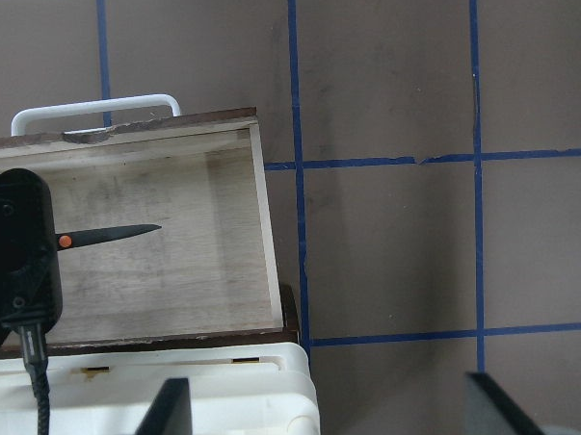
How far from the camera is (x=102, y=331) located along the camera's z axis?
46.6 centimetres

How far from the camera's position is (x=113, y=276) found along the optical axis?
0.47 meters

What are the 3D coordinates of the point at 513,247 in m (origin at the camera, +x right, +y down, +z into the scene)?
(0.301, 0.041, 0.600)

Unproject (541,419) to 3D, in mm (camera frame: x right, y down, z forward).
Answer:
(351, 282, 615)

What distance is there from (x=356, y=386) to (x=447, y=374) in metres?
0.12

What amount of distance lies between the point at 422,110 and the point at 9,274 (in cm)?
50.1

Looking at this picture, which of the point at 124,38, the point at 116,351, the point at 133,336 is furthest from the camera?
the point at 124,38

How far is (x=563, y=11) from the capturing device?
58.5cm

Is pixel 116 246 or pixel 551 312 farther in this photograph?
pixel 551 312

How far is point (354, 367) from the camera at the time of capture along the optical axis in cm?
60.2

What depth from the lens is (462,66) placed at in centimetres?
58.4

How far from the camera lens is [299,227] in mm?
590

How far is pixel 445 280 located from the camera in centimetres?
59.9

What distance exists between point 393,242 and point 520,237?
17.4 centimetres

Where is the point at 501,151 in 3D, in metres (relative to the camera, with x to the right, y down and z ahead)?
(0.282, -0.088, 0.592)

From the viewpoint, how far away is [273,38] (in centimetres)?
57.5

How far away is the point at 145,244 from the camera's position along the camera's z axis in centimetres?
46.6

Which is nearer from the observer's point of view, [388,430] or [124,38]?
[124,38]

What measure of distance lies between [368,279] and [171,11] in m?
0.43

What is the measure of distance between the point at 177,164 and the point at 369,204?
25.8 centimetres

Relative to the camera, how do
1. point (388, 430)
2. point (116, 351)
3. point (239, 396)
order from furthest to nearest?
1. point (388, 430)
2. point (116, 351)
3. point (239, 396)

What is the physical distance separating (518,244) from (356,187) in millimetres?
236
